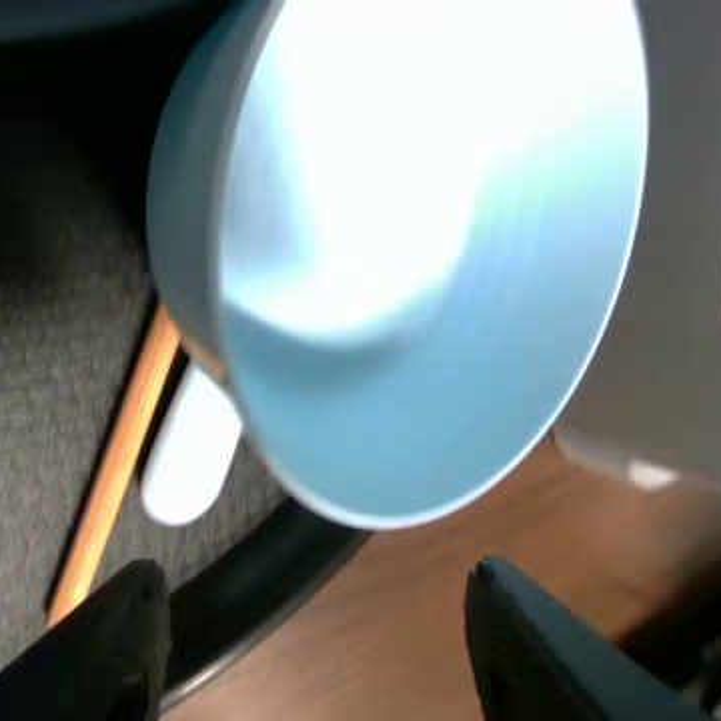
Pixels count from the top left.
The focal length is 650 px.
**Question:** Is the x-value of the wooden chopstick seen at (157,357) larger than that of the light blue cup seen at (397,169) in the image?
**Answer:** No

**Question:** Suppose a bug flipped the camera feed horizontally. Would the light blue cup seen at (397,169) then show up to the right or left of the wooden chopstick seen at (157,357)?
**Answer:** Left

